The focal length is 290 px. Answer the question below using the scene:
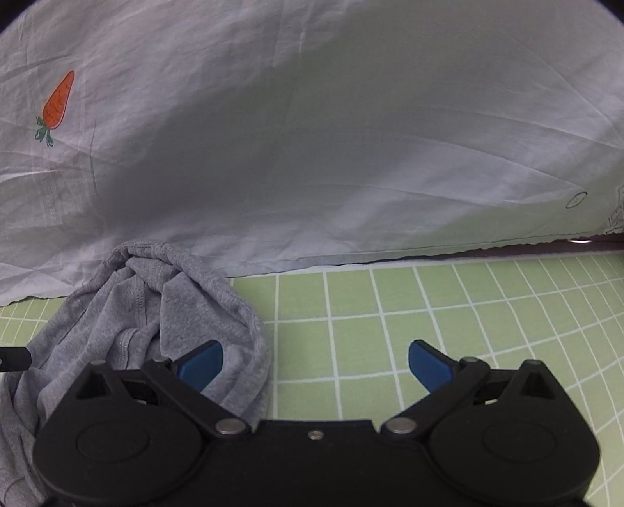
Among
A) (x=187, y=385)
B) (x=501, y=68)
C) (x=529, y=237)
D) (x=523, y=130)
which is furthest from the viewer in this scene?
(x=529, y=237)

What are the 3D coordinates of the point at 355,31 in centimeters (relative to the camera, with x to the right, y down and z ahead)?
(2.0, -13.0, 11.7)

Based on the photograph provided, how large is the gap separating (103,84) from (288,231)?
18.8 cm

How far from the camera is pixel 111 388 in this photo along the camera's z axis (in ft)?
0.204

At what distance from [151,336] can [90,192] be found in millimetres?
134

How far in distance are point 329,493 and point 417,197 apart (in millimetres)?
203

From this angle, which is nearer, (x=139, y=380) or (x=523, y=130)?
(x=139, y=380)

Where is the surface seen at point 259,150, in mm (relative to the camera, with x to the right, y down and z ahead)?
(-39, -79, 178)

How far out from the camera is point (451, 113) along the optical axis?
158 mm

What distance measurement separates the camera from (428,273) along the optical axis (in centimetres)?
23.4

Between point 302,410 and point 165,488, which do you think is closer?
point 165,488

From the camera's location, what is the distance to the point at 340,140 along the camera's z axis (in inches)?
6.95

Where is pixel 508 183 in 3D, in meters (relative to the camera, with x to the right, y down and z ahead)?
(0.144, -0.066, 0.181)

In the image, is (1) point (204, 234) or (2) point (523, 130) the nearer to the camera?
(2) point (523, 130)

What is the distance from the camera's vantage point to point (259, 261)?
0.238 meters

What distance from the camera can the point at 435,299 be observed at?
214 mm

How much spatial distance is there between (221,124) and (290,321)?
5.58 inches

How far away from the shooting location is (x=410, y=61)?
0.433 feet

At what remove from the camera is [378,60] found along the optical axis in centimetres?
13.2

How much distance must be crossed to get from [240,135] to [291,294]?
0.398 ft

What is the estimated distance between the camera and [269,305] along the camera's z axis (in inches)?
8.46

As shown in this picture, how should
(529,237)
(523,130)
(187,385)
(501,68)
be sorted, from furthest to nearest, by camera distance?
(529,237) > (523,130) > (501,68) > (187,385)

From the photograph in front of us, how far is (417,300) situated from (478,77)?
0.169 metres
